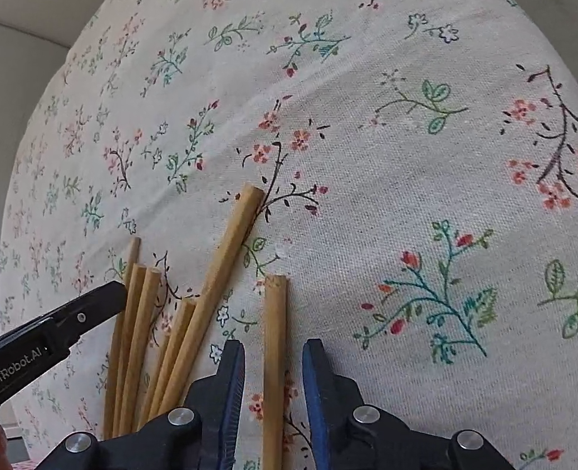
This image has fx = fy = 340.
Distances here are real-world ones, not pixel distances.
Prompt: Length of the straight line joining point (x=314, y=147) and point (x=500, y=273)?
Response: 8.5 centimetres

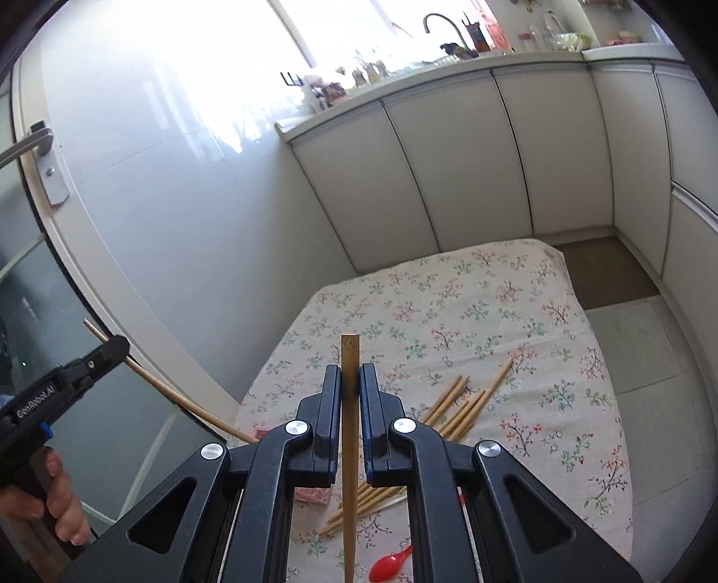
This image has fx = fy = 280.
Prompt: Length of the straight line joining point (x=291, y=261) and point (x=460, y=363)?
Response: 66.2 centimetres

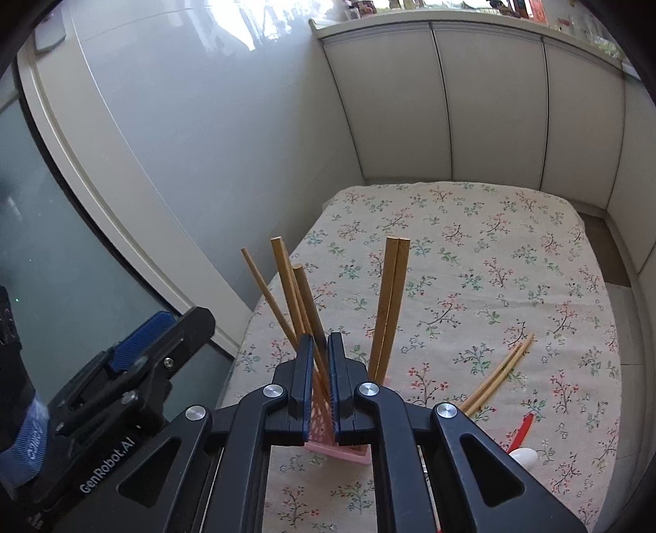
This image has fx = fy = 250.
Prompt: Length of the straight line joining point (x=183, y=330) and point (x=395, y=229)?
Response: 41.5 centimetres

